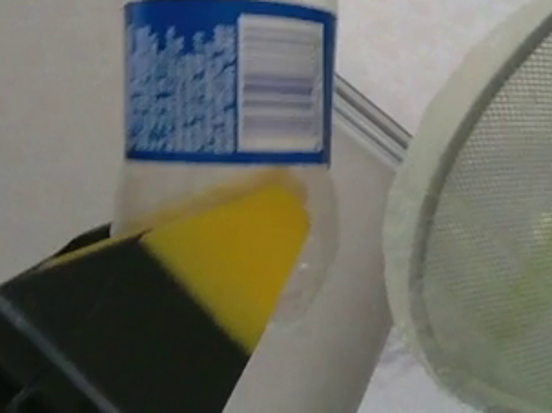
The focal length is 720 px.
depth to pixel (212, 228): 161 millimetres.
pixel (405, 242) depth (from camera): 361 millimetres.
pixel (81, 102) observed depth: 775 millimetres.
